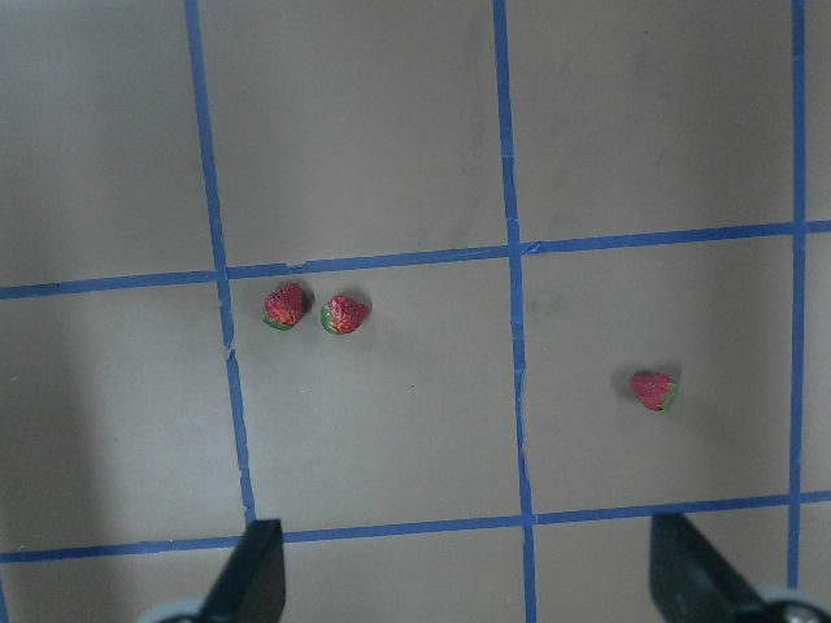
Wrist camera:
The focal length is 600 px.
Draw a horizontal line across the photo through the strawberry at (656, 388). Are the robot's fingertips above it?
no

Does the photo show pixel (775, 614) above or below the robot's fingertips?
below

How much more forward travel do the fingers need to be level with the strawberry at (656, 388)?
32.8 centimeters

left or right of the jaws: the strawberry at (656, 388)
right

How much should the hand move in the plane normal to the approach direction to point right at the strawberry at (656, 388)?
17.8 centimeters to the right / 3.7 centimeters down

